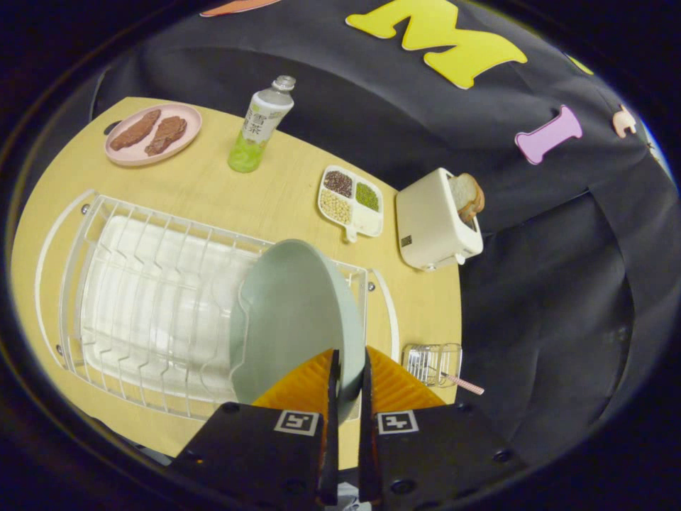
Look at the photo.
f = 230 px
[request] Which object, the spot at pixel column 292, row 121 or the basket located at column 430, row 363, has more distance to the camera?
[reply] the spot at pixel column 292, row 121
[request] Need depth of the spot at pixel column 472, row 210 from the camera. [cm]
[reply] 40.0cm
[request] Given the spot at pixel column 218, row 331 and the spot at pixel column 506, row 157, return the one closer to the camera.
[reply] the spot at pixel column 218, row 331
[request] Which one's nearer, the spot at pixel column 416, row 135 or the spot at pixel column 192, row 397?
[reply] the spot at pixel column 192, row 397
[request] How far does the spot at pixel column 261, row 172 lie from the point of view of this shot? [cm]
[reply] 41.9cm
